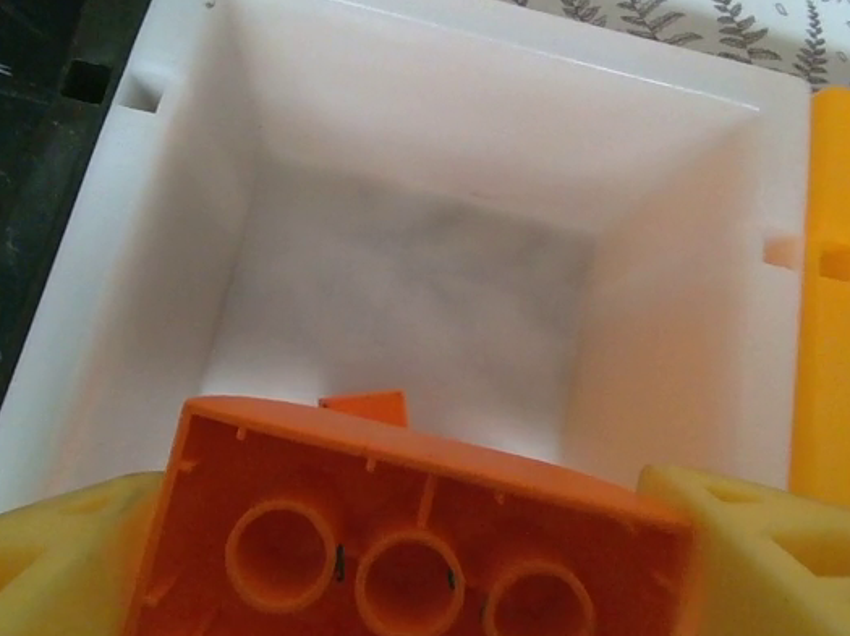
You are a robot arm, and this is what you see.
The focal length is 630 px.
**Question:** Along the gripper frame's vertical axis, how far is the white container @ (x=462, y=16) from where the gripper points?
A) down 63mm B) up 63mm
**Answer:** B)

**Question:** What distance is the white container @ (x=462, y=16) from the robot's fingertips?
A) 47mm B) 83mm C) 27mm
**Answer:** B)

